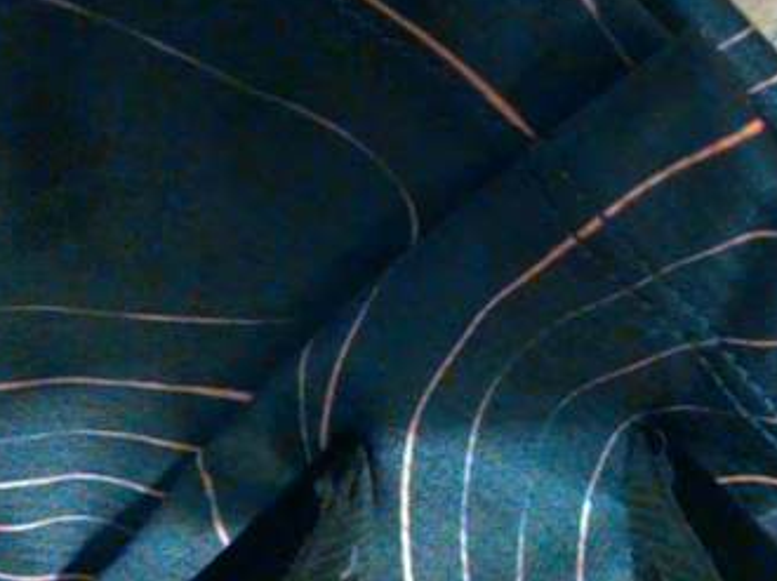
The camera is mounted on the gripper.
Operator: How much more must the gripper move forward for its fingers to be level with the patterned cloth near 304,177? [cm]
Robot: That'd be 0.9 centimeters.
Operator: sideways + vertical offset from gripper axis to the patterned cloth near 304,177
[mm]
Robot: Go 22 millimeters to the left and 38 millimeters up.
